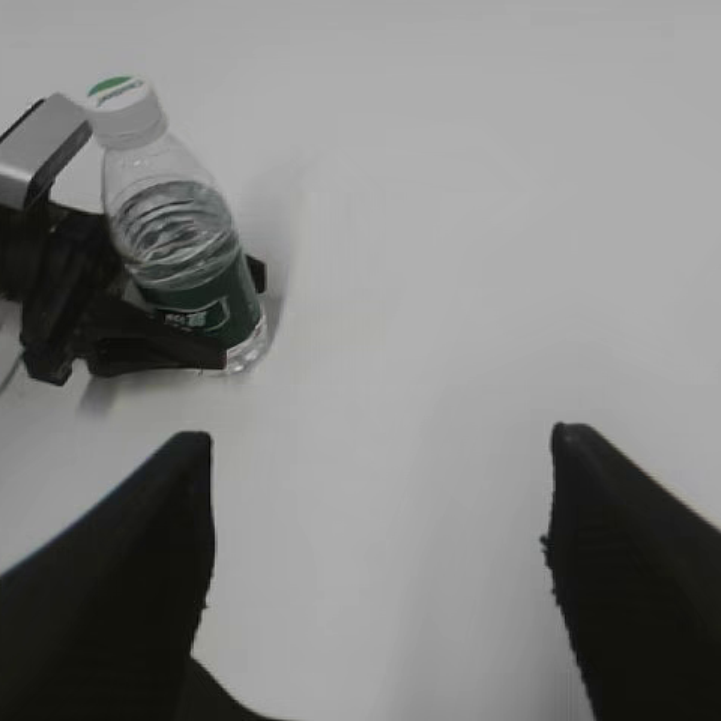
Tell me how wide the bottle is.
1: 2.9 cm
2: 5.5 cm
2: 5.5 cm
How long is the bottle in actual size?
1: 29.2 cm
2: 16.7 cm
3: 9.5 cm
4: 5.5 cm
2: 16.7 cm
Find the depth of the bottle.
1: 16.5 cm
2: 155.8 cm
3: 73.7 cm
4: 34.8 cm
4: 34.8 cm
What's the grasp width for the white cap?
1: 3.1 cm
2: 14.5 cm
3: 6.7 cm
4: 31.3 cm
1: 3.1 cm
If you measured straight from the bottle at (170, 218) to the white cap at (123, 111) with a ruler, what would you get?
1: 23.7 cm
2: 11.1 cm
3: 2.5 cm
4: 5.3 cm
4: 5.3 cm
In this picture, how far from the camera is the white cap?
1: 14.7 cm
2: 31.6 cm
2: 31.6 cm
